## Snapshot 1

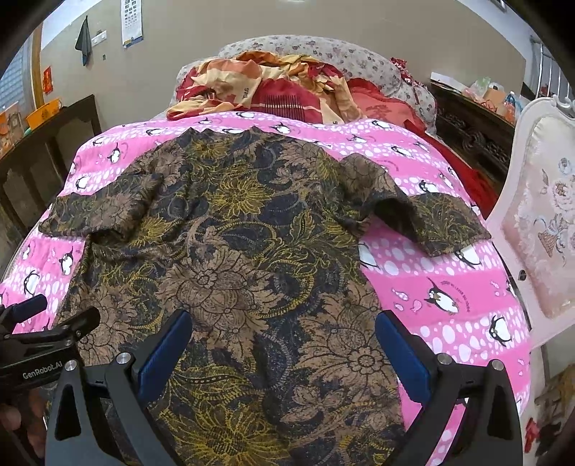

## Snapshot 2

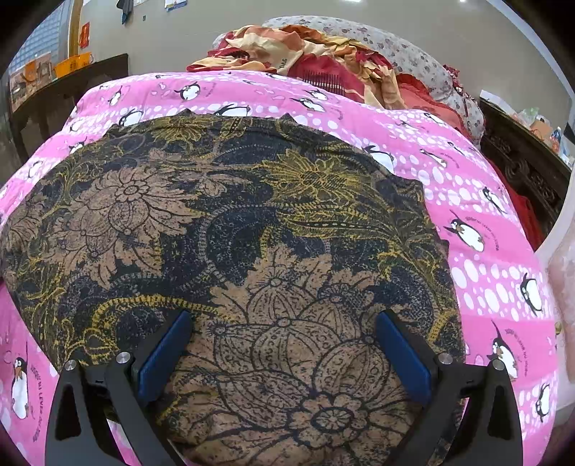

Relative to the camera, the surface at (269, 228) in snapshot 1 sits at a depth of 11.6 in.
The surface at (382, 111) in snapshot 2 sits 14.8 in from the camera.
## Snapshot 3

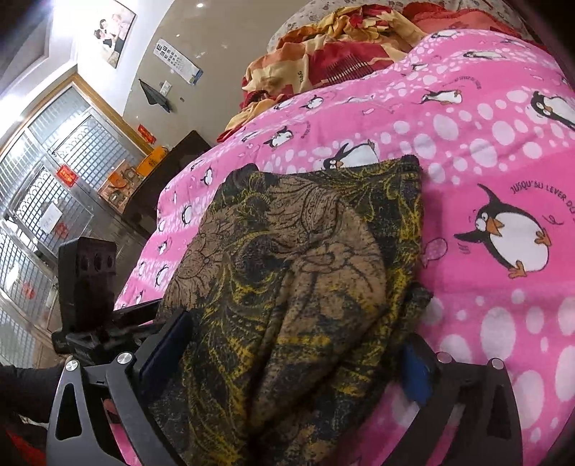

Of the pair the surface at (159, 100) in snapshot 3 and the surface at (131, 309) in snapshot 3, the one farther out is the surface at (159, 100) in snapshot 3.
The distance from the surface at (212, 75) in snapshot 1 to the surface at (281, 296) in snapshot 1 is 31.5 in.
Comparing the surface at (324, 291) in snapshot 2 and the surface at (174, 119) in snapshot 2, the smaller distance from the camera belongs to the surface at (324, 291) in snapshot 2.
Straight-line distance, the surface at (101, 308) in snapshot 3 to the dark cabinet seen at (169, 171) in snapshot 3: 68.1 in.
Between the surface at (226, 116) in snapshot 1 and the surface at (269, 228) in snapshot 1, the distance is 15.1 in.
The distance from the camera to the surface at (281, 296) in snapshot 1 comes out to 8.7 in.
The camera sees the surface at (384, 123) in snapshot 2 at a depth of 12.7 in.
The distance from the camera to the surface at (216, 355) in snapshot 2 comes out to 3.5 in.
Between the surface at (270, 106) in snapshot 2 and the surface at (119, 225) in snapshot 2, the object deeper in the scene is the surface at (270, 106) in snapshot 2.
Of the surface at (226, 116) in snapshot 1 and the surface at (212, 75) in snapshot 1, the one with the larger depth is the surface at (212, 75) in snapshot 1.
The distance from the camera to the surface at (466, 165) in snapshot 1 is 20.6 in.
